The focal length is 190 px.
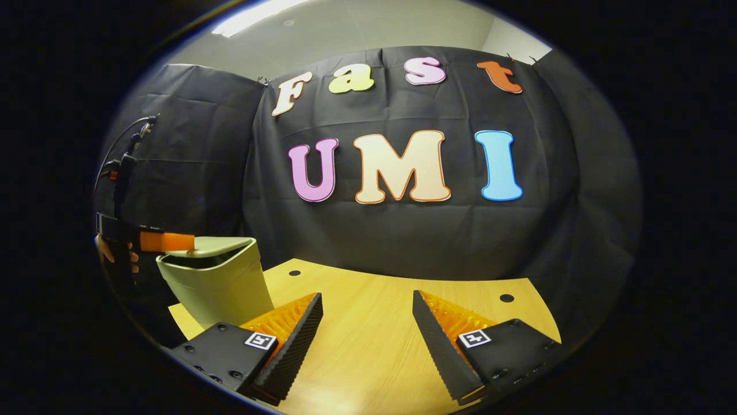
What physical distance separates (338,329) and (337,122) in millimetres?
959

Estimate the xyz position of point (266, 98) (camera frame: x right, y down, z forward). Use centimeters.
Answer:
(-72.7, -107.7, 97.0)

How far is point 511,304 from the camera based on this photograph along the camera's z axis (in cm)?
45.6

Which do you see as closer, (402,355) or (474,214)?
(402,355)

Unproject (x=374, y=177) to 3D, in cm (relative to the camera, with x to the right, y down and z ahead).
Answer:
(4.3, -22.6, 77.1)

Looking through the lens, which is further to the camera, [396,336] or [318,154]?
[318,154]

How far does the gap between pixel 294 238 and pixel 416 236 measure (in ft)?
2.204

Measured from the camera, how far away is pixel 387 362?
0.323 meters

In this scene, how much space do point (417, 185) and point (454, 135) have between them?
11.11 inches

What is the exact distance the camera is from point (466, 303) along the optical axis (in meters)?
0.533

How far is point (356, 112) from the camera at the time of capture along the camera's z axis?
0.748 meters

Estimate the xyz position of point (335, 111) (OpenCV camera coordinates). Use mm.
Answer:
(-141, -646, 787)

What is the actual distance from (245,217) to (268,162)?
19.65 inches

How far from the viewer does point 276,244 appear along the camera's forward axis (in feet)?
3.661

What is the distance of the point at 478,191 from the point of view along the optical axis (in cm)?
60.9

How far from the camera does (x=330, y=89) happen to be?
77.8 centimetres

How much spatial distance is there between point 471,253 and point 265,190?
118.5cm

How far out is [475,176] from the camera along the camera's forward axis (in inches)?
23.77

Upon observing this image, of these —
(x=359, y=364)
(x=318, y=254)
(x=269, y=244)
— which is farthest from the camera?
(x=269, y=244)

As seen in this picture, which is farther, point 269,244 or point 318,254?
point 269,244

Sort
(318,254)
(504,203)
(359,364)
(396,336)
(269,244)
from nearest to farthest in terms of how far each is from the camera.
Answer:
(359,364) → (396,336) → (504,203) → (318,254) → (269,244)

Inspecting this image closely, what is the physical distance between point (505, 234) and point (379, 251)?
1.785 ft

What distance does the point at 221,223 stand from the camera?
1012 millimetres
